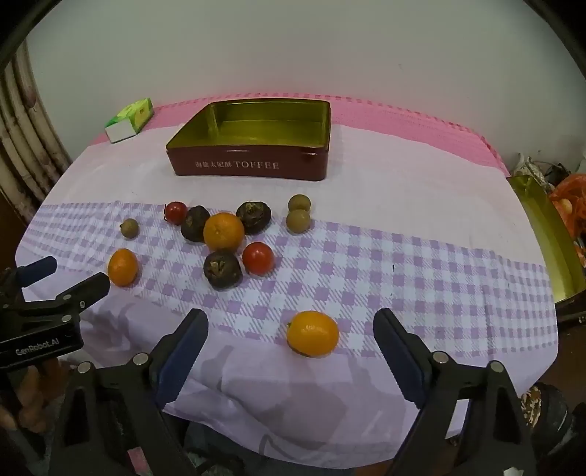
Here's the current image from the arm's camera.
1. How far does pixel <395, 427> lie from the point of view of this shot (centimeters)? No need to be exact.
~13 cm.
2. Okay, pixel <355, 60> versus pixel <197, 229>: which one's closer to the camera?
Pixel <197, 229>.
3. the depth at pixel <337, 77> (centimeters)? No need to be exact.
~44 cm.
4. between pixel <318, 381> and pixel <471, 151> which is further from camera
Pixel <471, 151>.
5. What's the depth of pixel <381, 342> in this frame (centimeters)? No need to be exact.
~9 cm.
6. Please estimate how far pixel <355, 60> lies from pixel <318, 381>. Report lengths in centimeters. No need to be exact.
~59 cm.
